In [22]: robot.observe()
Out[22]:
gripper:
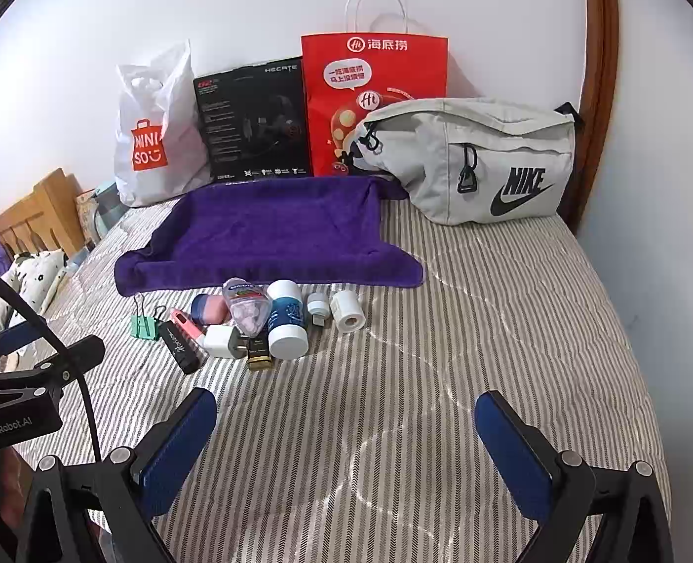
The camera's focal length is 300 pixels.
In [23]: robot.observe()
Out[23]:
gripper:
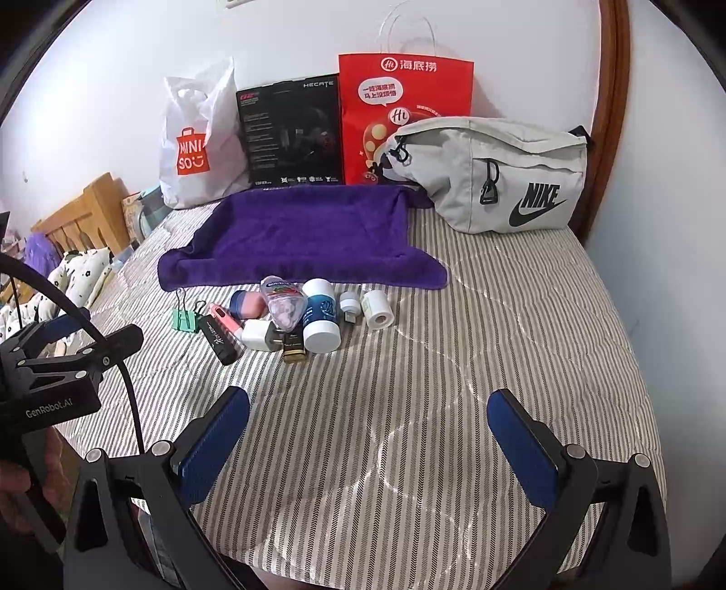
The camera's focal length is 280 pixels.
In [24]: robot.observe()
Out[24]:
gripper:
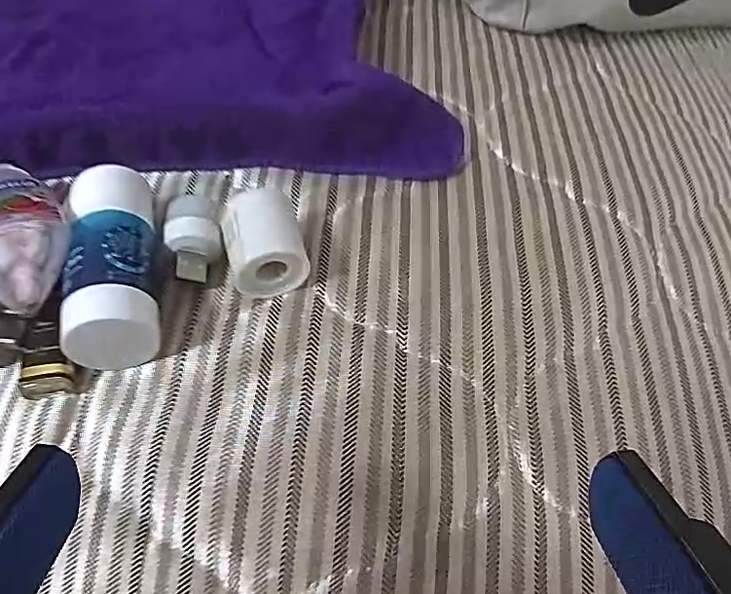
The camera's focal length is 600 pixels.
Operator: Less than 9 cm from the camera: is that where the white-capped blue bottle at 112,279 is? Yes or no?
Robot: no
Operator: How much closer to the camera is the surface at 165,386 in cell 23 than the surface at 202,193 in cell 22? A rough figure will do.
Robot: 24 cm
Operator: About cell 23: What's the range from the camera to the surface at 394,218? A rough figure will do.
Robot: 41 cm
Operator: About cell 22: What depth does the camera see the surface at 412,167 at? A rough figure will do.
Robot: 40 cm
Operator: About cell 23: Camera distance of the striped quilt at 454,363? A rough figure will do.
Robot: 26 cm
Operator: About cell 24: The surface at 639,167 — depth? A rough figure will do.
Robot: 27 cm
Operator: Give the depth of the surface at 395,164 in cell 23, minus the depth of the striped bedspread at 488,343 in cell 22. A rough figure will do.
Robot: 13 cm
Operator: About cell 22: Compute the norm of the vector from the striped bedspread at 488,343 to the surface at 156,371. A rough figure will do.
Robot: 34 cm
